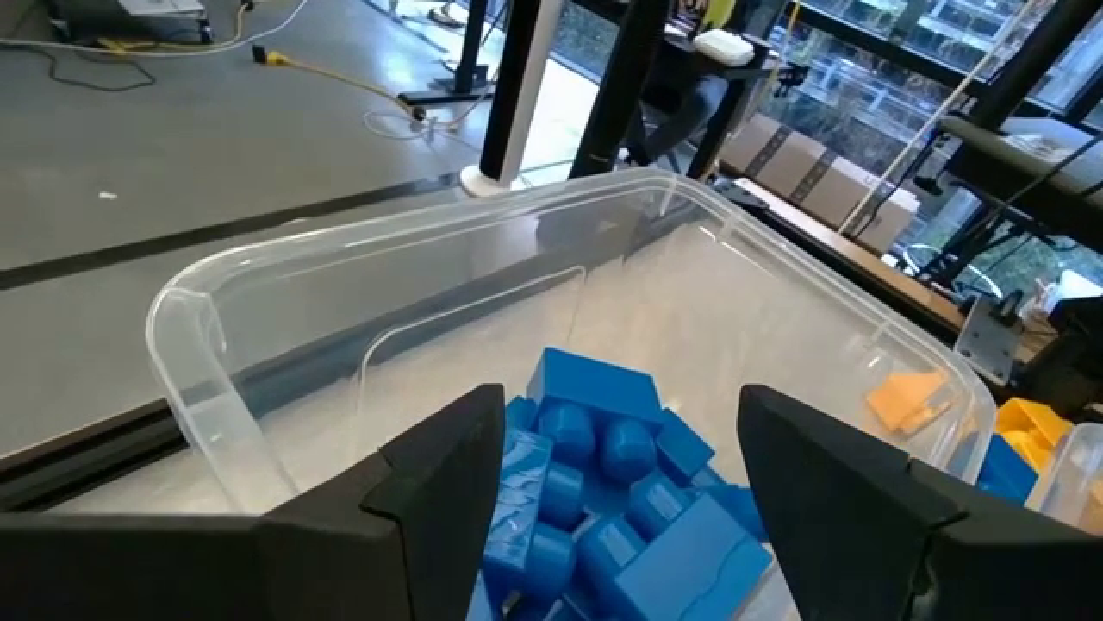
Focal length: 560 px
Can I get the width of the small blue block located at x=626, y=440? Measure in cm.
2.7 centimetres.
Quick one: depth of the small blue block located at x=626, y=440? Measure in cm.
26.9 centimetres.
